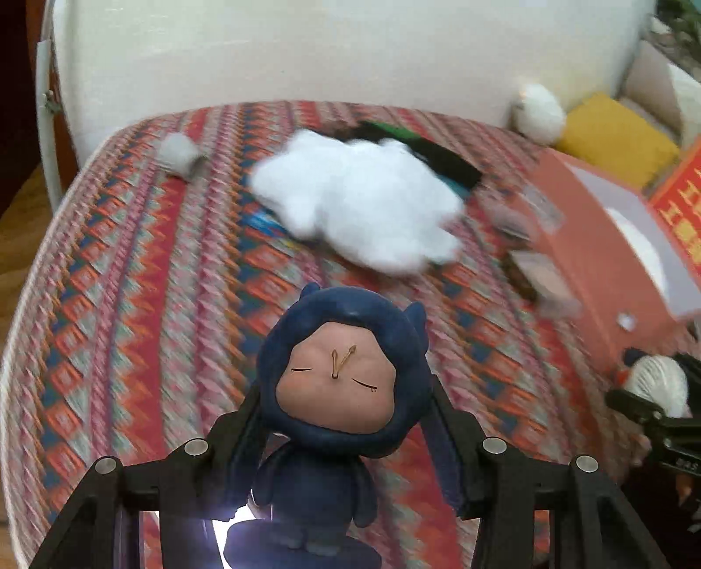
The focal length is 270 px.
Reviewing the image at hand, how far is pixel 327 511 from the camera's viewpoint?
7.5 cm

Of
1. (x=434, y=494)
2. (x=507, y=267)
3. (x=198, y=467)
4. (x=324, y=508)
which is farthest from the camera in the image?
(x=507, y=267)

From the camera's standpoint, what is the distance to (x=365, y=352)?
0.089 metres

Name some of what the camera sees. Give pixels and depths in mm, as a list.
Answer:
- navy hooded figurine (342,385): 83 mm

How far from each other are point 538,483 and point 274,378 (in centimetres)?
9.0

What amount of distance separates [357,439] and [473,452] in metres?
0.038

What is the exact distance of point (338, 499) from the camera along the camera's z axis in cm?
7.9

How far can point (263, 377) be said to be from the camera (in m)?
0.091

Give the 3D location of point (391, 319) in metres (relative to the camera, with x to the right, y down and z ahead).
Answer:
(0.015, 0.009, 0.094)

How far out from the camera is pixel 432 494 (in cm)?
15.2

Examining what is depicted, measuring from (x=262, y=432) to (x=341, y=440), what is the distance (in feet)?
0.096

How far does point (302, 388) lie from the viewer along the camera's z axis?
84 millimetres

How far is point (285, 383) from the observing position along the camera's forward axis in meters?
0.086

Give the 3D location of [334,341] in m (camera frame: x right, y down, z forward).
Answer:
(-0.005, 0.016, 0.091)

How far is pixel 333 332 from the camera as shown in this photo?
0.303ft

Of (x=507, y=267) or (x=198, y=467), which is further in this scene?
(x=507, y=267)

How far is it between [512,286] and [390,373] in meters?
0.246

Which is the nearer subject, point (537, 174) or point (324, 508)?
point (324, 508)
